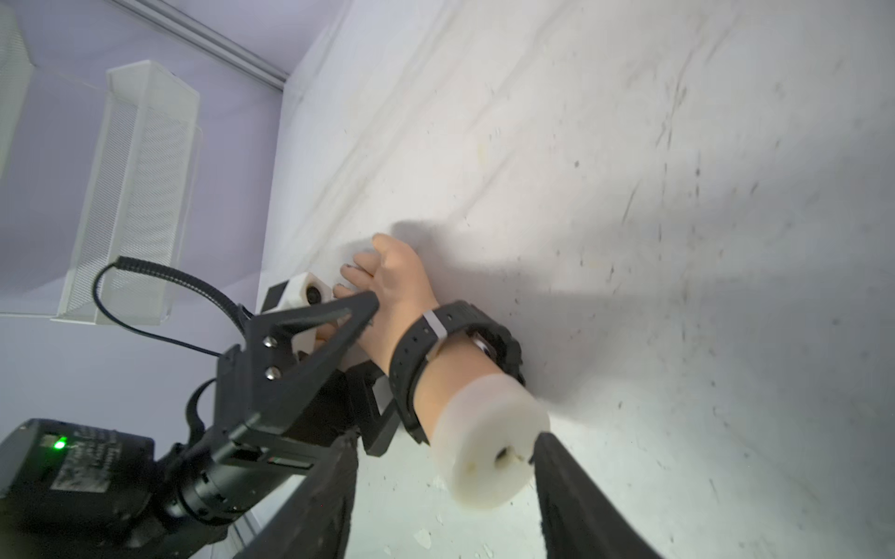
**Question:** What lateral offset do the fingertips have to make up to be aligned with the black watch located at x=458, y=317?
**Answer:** right 0.7 centimeters

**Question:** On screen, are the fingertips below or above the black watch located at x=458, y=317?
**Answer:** below

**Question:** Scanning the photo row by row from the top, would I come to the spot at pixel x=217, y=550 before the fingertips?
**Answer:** no

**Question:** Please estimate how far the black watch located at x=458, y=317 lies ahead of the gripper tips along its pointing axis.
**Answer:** approximately 7.1 centimeters

